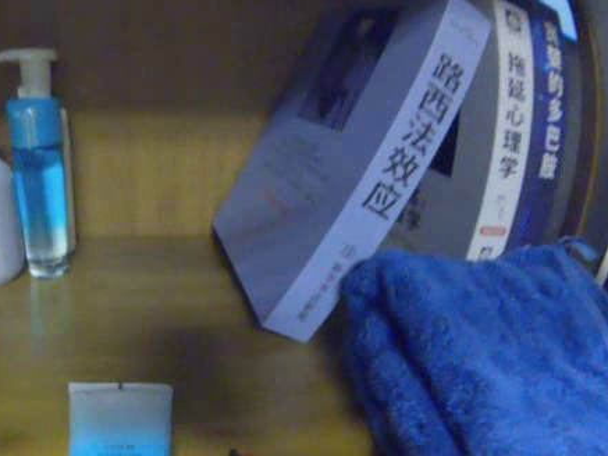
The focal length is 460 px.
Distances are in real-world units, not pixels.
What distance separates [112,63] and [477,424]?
35.3cm

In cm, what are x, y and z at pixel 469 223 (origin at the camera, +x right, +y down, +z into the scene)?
(11.0, -0.8, 28.4)

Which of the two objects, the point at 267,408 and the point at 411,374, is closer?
the point at 411,374

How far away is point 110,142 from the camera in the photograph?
34.2 centimetres

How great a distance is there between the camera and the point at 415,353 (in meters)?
0.188

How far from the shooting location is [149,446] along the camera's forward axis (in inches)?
5.54

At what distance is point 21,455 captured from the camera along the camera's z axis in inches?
5.42

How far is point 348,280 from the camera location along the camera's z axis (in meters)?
0.249

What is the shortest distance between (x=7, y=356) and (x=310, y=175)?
21.8 centimetres

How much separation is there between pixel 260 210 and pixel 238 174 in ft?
0.260

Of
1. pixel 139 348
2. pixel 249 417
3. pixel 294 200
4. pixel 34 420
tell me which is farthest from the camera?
pixel 294 200

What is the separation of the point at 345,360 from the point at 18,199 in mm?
239

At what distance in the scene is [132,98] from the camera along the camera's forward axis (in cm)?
33.5

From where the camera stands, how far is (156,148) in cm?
35.9

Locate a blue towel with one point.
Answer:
(501, 389)

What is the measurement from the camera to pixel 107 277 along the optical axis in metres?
0.300

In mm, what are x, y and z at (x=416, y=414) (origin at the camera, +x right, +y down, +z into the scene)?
(52, 80, 167)

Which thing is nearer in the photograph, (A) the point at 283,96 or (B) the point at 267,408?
(B) the point at 267,408
